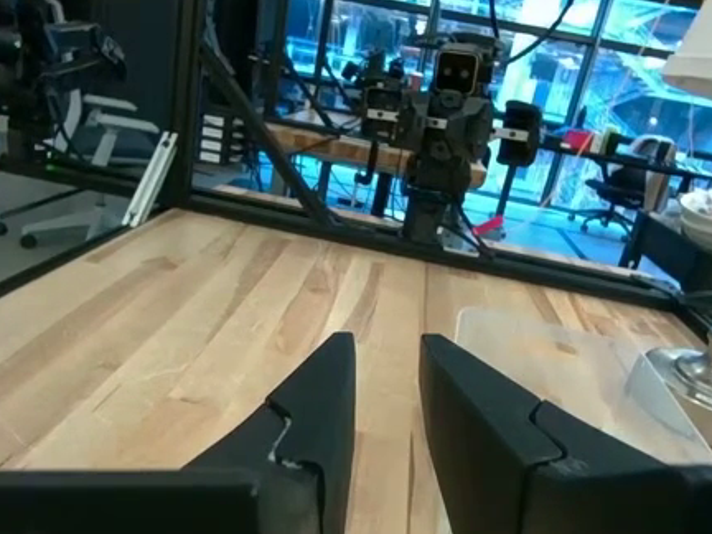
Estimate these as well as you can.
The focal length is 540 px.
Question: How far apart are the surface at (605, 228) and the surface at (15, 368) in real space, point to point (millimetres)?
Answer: 4810 mm

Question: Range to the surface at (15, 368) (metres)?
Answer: 0.370 m

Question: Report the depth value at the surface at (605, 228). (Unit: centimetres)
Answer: 455.1 cm

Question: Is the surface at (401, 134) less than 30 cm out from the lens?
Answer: no

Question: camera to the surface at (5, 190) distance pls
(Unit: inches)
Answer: 113.6 in

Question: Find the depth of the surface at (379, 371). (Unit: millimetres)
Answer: 459 mm

